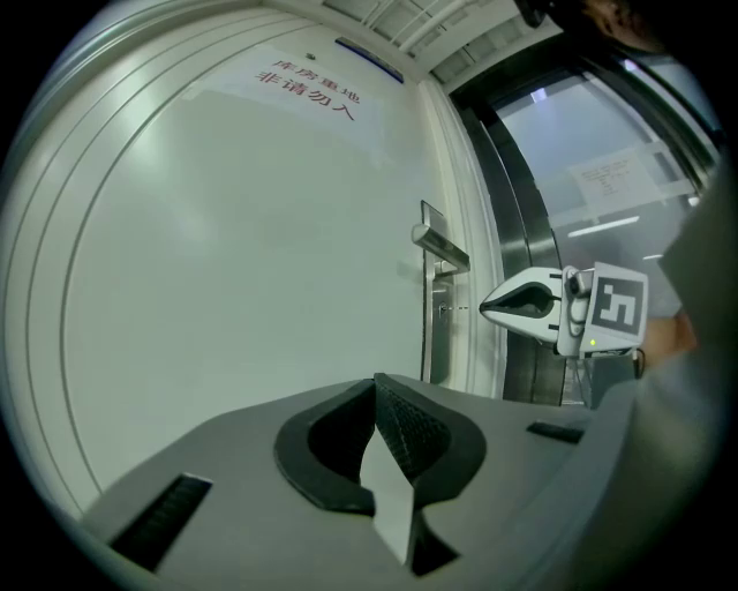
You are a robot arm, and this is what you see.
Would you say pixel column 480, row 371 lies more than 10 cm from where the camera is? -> yes
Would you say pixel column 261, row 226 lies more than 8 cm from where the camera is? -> yes
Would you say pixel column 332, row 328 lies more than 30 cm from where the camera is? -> no
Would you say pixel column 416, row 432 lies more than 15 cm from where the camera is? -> no
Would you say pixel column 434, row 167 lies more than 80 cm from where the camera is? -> no
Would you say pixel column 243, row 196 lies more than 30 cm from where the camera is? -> no
